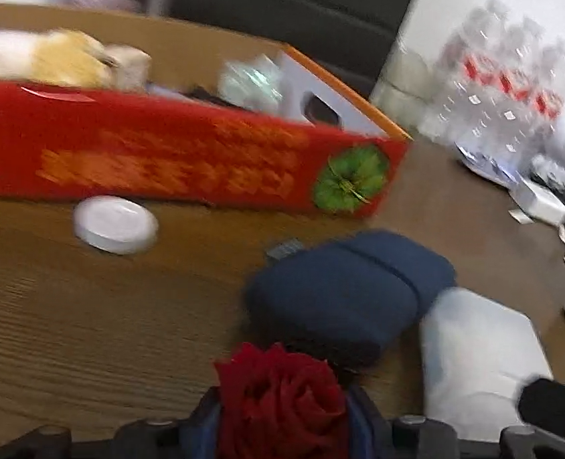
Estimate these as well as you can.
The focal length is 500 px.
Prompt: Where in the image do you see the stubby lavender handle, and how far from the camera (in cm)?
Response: I can't spot any stubby lavender handle.

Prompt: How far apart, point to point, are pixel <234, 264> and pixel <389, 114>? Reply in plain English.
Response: Roughly 41.6 centimetres.

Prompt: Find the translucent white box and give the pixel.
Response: <483, 357>

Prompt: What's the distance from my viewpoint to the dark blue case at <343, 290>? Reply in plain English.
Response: Maybe 21.7 centimetres.

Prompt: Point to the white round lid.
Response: <115, 225>

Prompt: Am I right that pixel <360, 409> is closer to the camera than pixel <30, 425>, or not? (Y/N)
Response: Y

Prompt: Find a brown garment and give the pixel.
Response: This photo doesn't show any brown garment.

